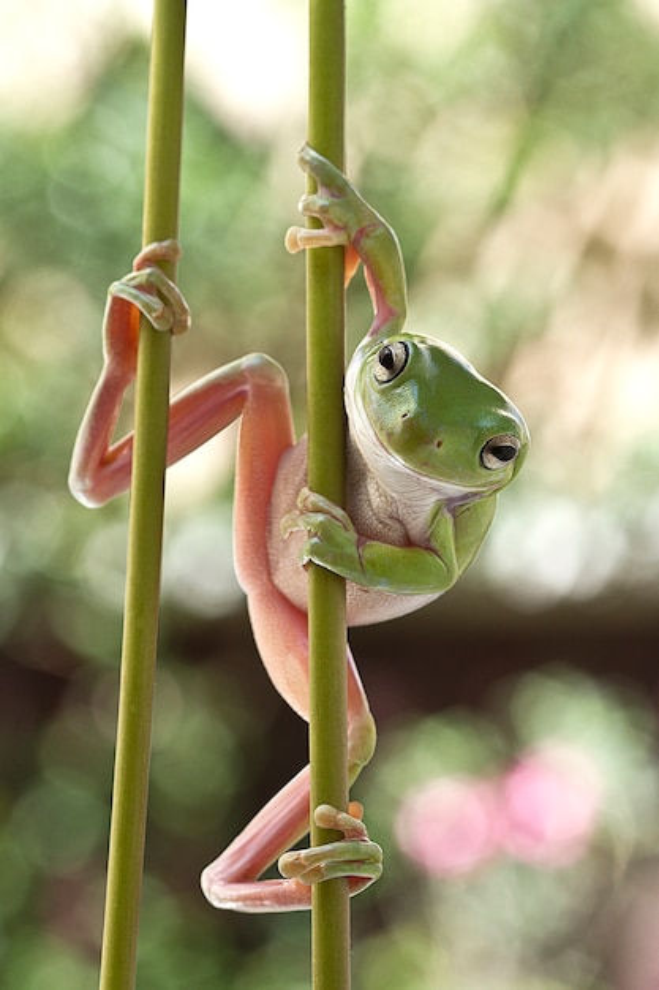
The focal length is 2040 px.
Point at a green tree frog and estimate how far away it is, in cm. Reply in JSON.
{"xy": [291, 527], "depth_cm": 26.7}
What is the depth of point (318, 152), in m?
0.27
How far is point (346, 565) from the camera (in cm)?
25.8
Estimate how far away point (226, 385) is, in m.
0.29
